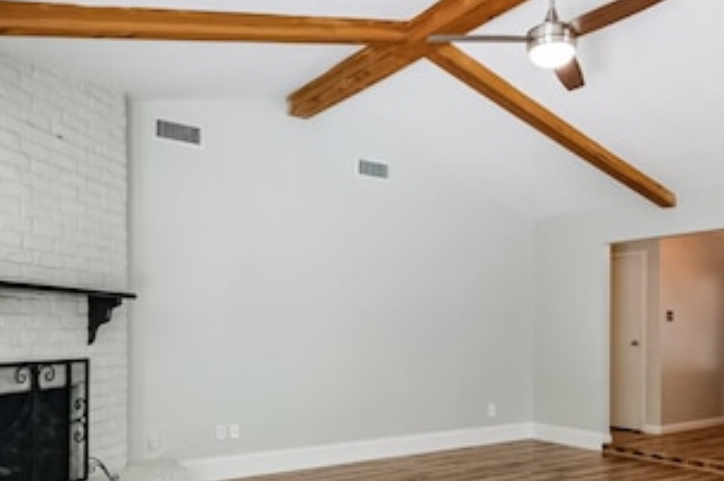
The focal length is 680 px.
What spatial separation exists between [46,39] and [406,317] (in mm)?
3791

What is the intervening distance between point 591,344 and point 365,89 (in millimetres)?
3506

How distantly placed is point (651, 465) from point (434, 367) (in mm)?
2209

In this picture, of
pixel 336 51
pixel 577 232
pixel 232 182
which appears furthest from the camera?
pixel 577 232

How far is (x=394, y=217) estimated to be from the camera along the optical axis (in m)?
6.59

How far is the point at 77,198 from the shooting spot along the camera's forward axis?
14.9 ft

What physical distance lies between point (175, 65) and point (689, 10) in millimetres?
3193

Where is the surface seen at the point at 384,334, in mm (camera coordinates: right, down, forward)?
(232, 909, 6394)

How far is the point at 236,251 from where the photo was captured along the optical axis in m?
5.71

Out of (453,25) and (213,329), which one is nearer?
(453,25)

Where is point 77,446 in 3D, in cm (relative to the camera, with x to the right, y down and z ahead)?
(-177, 131, 434)

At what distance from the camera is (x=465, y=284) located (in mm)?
6988

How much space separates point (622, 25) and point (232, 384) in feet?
12.6

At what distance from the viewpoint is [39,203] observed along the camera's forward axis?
4216 mm

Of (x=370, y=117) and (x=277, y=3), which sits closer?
(x=277, y=3)

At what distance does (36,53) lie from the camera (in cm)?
424

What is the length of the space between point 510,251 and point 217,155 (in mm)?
3329

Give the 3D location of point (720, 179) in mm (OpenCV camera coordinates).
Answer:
(3079, -505, 5714)

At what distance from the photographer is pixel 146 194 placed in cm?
536

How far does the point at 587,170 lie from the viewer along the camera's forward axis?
624 centimetres

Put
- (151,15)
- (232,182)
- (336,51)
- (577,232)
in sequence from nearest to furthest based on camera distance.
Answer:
(151,15) < (336,51) < (232,182) < (577,232)

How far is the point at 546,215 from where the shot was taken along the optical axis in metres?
7.39

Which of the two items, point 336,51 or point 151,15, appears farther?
point 336,51
